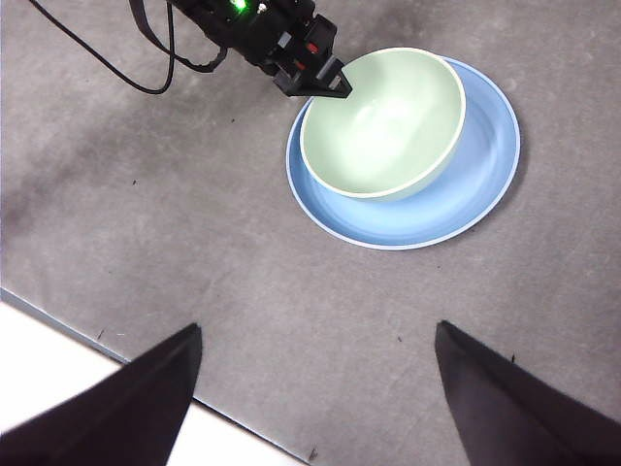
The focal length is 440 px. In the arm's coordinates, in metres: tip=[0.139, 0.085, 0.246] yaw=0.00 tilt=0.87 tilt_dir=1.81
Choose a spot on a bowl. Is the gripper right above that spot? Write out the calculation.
Bowl: at (382, 122)
Where the gripper would land: (400, 410)
Gap right in the picture ≈ 0.004 m
Gap up in the picture ≈ 0.249 m
Picture right, in the arm's axes = (cos(yaw), sin(yaw)) = (cos(0.00), sin(0.00)) = (1.000, 0.000)
Picture up, in the arm's axes = (-sin(yaw), cos(yaw)) = (0.000, 1.000)
Move = gap right × picture right + gap up × picture up = 0.004 × (1.000, 0.000) + 0.249 × (0.000, 1.000) = (0.004, 0.249) m
Target = tip + move = (0.139, 0.085) + (0.004, 0.249) = (0.143, 0.334) m
Length of the move = √(0.004² + 0.249²) = 0.249 m
Lined up (within 0.02 m)? 0.249 ≥ 0.02, so no
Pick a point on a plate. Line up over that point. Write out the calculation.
Plate: at (485, 185)
Where the gripper would land: (400, 410)
Gap right in the picture ≈ 0.085 m
Gap up in the picture ≈ 0.174 m
Picture right, in the arm's axes = (cos(yaw), sin(yaw)) = (cos(0.00), sin(0.00)) = (1.000, 0.000)
Picture up, in the arm's axes = (-sin(yaw), cos(yaw)) = (0.000, 1.000)
Move = gap right × picture right + gap up × picture up = 0.085 × (1.000, 0.000) + 0.174 × (0.000, 1.000) = (0.085, 0.174) m
Target = tip + move = (0.139, 0.085) + (0.085, 0.174) = (0.224, 0.259) m
Length of the move = √(0.085² + 0.174²) = 0.194 m
Lined up already (within 0.02 m)? 0.194 ≥ 0.02, so no
